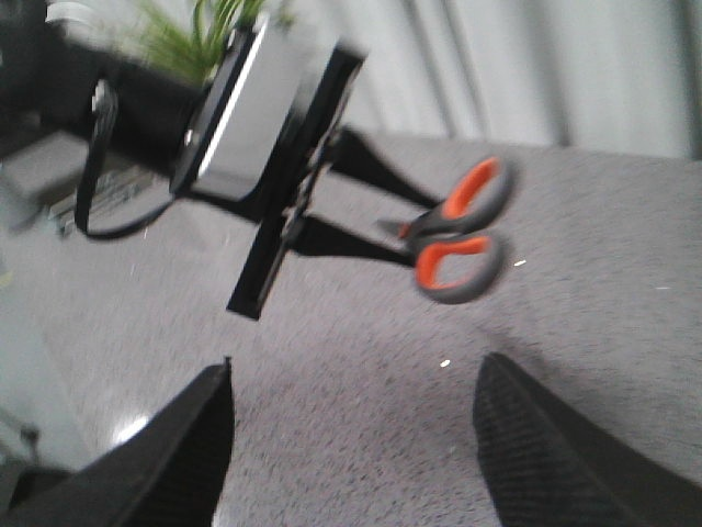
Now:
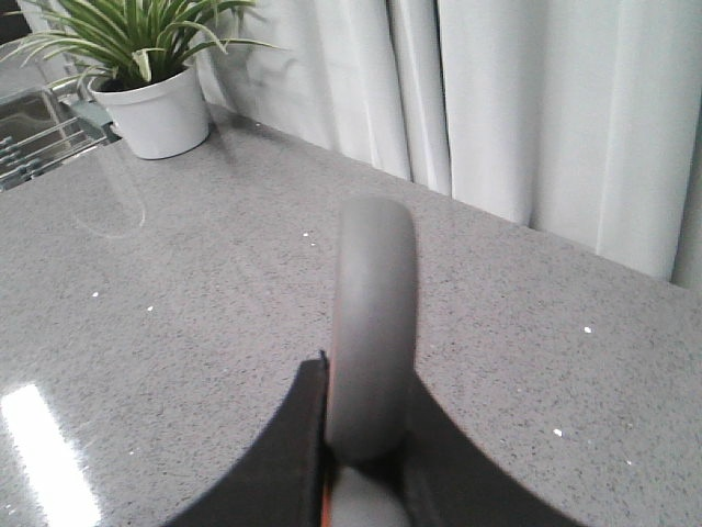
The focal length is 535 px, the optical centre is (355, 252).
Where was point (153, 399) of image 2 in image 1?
hidden
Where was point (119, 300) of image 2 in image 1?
[214, 266]
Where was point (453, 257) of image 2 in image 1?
hidden
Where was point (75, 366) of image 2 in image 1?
[185, 312]
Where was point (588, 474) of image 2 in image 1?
[622, 304]
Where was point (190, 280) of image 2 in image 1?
hidden
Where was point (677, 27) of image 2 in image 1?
out of view
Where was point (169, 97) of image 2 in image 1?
hidden
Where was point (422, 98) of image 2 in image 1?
[446, 52]
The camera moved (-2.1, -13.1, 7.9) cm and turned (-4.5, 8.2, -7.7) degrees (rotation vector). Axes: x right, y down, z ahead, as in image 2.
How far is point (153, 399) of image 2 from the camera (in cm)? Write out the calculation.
Same point in image 1: hidden, so can't triangulate
Depth ≈ 51.4 cm
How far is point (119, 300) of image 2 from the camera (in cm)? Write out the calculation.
Same point in image 1: (214, 266)
Lens distortion: small
Corrected for the turn = (214, 266) rotated by (4.5, -8.2, 7.7) degrees = (130, 198)
Parallax in y = 198 - 300 = -102 px
Pixels from centre = 198 - 252 = -54 px
Depth = (focal length × move down - pixels from centre × move ahead) / parallax = (535 × (-13.1) - (-54) × 7.9) / (-102) = (-7008.5 - (-426.6)) / (-102) = -6581.9 / (-102) = 64.5 cm
